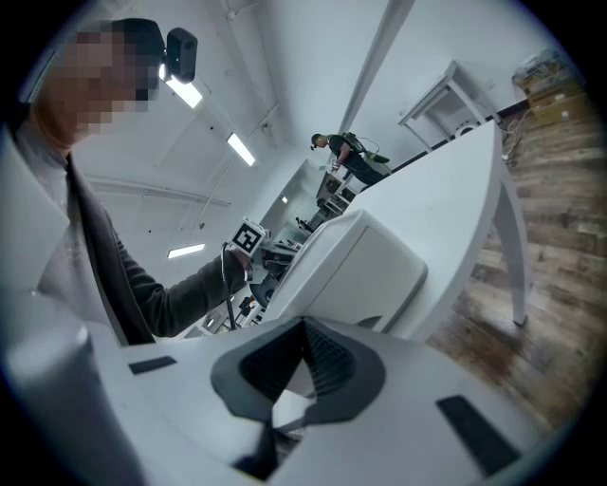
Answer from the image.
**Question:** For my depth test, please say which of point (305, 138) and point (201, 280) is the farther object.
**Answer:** Point (305, 138).

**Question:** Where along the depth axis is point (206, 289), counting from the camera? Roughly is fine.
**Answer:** 0.4 meters.

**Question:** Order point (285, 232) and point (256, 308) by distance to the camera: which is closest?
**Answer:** Point (256, 308).

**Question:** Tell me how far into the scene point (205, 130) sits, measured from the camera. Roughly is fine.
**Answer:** 1.9 meters.

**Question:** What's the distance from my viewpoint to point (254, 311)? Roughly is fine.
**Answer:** 2.2 meters.

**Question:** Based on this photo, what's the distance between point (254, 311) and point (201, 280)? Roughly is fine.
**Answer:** 2.2 meters.

